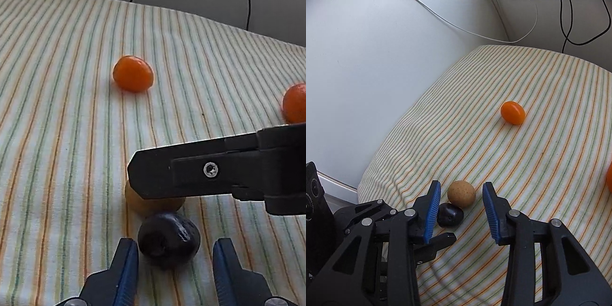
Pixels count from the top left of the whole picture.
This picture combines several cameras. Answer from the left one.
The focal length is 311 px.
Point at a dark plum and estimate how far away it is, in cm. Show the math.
Location: (167, 238)
Endpoints: (148, 217), (188, 261)
Size in the image = sqrt((188 - 148)^2 + (261 - 217)^2) = 59 px
Real size ≈ 2.4 cm
Depth = focal length * real size / size in the image = 311 * 2.4 / 59 = 12.7 cm
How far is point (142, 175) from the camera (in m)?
0.122
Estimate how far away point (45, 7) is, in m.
0.273
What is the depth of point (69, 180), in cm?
14.5
